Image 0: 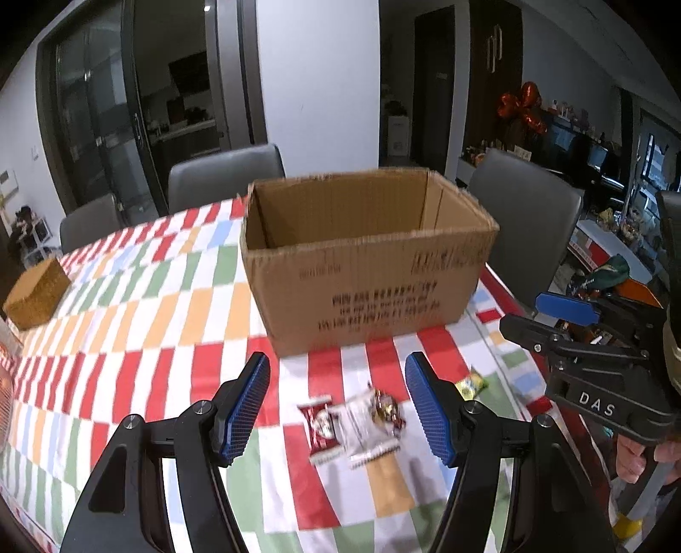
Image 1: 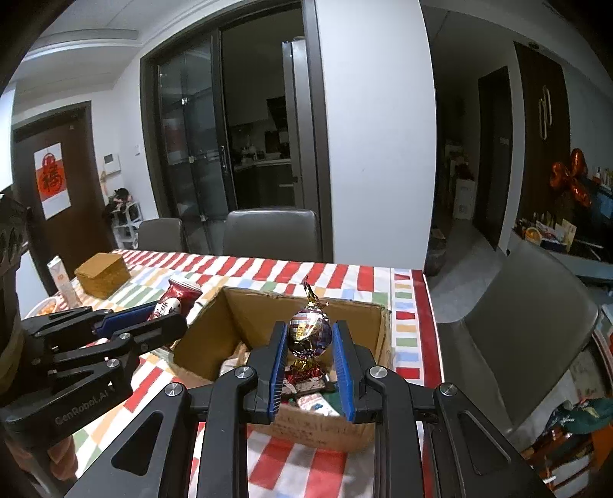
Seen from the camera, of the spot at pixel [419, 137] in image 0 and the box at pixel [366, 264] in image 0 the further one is the spot at pixel [419, 137] in image 0.
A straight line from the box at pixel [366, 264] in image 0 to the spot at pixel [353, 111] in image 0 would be 126.6 centimeters long.
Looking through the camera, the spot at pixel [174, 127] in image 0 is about 249.8 centimeters away.
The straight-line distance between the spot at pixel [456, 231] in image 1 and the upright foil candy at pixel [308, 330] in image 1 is 307.6 centimeters.
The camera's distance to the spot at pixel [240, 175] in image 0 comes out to 66.8 centimeters.
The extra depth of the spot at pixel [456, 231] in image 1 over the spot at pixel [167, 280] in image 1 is 190.0 centimeters.
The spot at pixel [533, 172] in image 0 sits 51.3 centimeters from the camera.
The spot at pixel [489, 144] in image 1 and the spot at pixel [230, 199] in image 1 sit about 311.7 centimeters from each other.
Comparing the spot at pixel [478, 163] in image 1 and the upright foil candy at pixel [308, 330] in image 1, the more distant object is the spot at pixel [478, 163] in image 1.
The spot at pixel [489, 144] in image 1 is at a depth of 209.8 centimeters.
